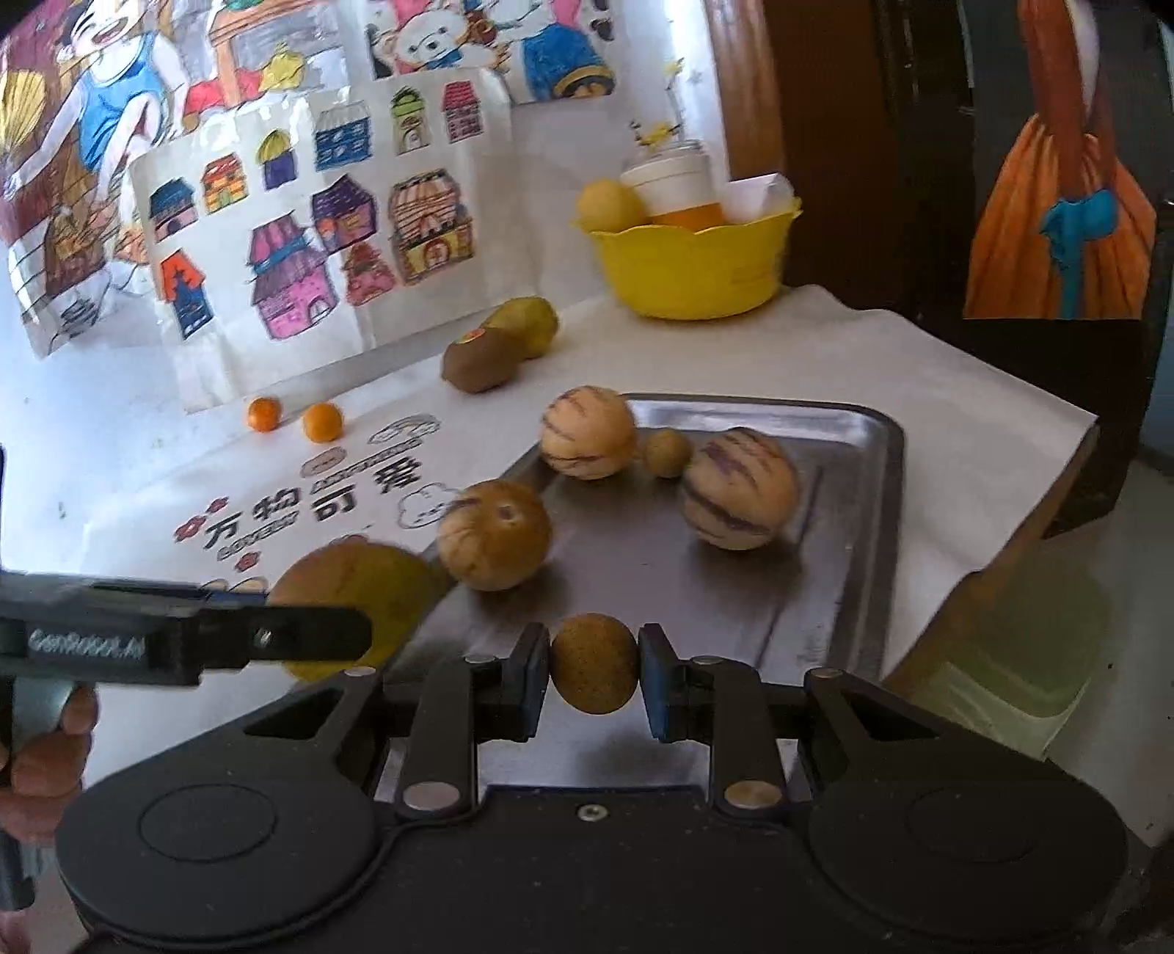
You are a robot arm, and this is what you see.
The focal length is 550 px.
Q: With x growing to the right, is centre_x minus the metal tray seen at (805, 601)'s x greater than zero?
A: No.
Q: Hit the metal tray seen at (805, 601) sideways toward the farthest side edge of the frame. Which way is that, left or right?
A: Left.
